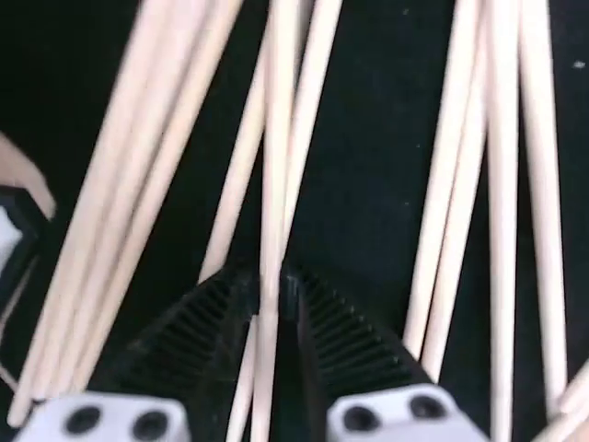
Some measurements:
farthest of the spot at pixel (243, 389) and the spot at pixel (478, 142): The spot at pixel (243, 389).
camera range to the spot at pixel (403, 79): 10cm.
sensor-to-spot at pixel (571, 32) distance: 10cm.
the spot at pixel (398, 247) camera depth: 12cm.
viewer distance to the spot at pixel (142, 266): 12cm.
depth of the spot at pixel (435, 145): 11cm.
